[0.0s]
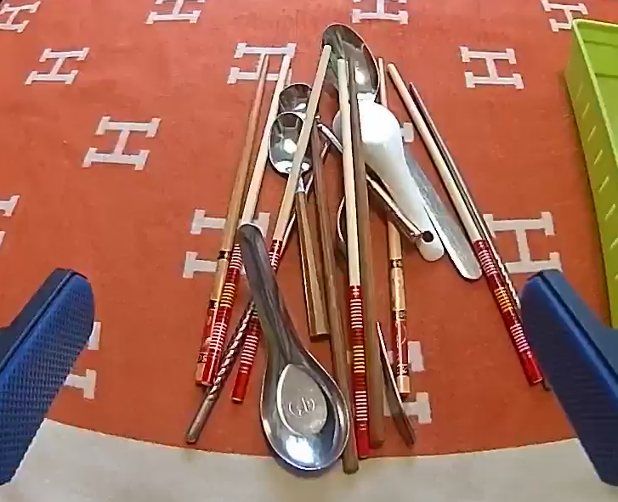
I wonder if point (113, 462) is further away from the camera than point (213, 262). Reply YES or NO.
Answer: NO
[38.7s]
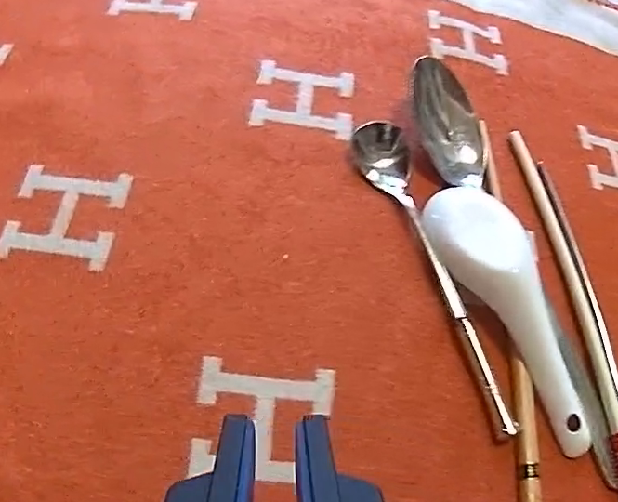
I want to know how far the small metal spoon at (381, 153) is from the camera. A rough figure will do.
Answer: Approximately 24 cm.
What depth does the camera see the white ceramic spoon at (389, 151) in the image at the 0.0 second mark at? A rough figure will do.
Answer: It's roughly 31 cm from the lens.
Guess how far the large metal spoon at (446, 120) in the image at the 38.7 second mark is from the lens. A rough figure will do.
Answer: About 25 cm from the camera.
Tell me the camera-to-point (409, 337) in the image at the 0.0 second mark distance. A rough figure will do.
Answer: Looks like 28 cm.
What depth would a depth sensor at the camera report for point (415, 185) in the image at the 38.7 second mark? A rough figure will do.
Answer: 25 cm, roughly.
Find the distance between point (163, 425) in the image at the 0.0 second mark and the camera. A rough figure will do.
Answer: It's roughly 26 cm from the lens.
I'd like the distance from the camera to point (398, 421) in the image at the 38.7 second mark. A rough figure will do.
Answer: 19 cm or so.
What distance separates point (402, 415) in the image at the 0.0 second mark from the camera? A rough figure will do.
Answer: It's 26 cm away.
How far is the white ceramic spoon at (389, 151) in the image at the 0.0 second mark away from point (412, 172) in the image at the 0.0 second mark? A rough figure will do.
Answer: They're about 2 cm apart.
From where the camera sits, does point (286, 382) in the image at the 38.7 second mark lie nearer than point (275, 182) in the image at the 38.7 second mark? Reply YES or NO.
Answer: YES
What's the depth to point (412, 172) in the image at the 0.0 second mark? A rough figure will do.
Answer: It's roughly 32 cm from the lens.
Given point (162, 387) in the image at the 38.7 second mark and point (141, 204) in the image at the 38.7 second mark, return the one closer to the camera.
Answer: Point (162, 387) in the image at the 38.7 second mark is closest.
